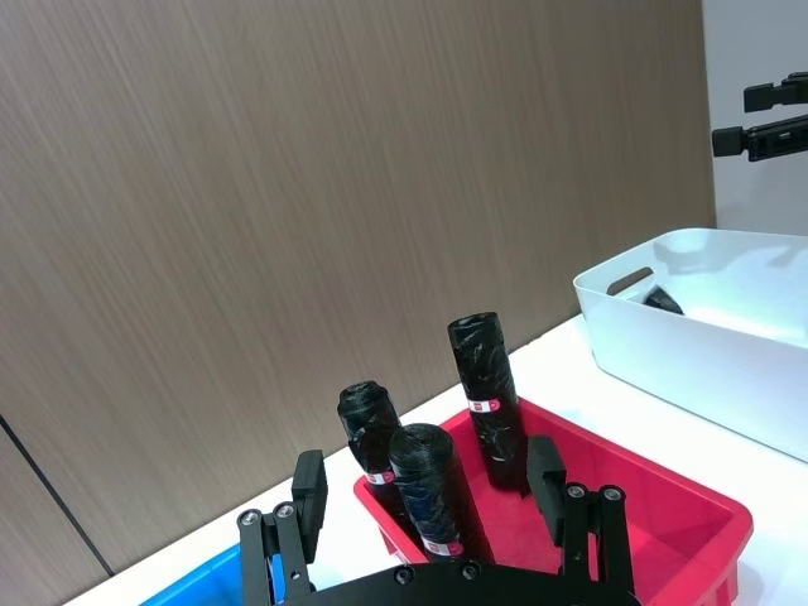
estimated width of the black roll at pixel (475, 335) ... 4.3cm
max dimension of the black roll at pixel (475, 335) ... 16.2cm
distance camera to the black roll at pixel (475, 335) ... 42.4cm
